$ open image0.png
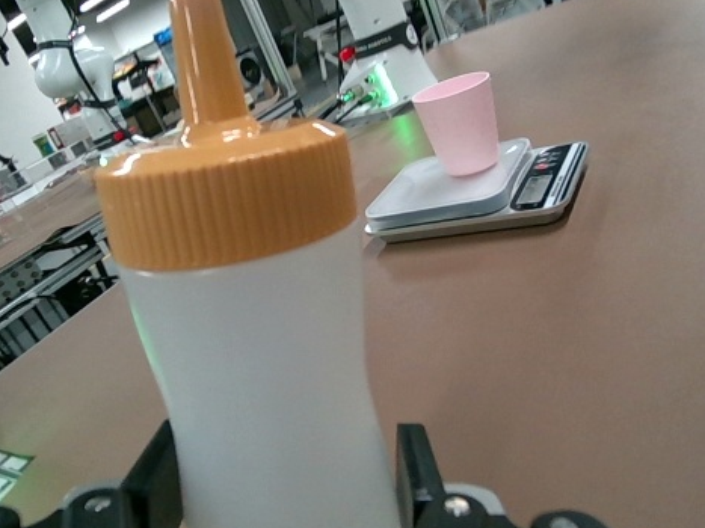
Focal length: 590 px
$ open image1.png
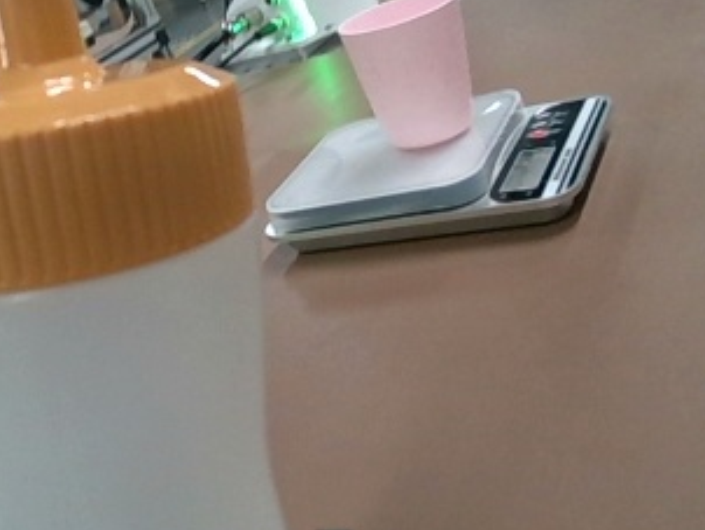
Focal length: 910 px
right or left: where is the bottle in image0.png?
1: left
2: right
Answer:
1
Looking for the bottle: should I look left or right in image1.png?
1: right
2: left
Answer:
2
